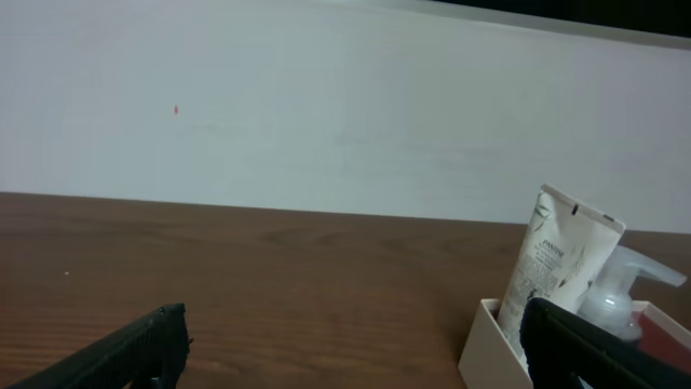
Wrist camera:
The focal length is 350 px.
Prompt: In which lateral direction, left or right, does the bottle sit relative to the gripper?
[A] left [B] right
Response: [B]

Prompt: Looking down the gripper's axis, how far ahead of the tips is the bottle?
[A] 3.4 cm [B] 7.1 cm [C] 31.1 cm [D] 14.9 cm
Response: [D]

